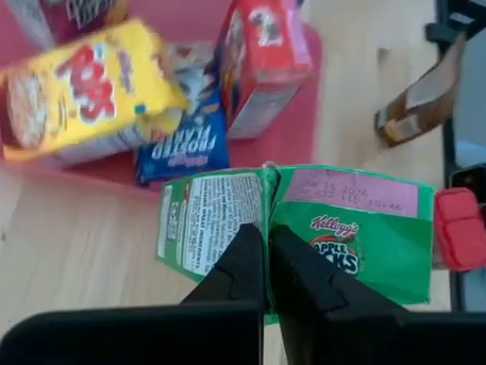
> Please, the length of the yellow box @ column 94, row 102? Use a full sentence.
Measured end to end, the yellow box @ column 94, row 102 is approximately 129 millimetres.
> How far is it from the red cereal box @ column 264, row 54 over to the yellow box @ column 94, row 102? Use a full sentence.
Measured in 3D, the distance from the red cereal box @ column 264, row 54 to the yellow box @ column 94, row 102 is 119 millimetres.
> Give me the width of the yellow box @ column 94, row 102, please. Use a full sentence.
Side to side, the width of the yellow box @ column 94, row 102 is about 83 millimetres.
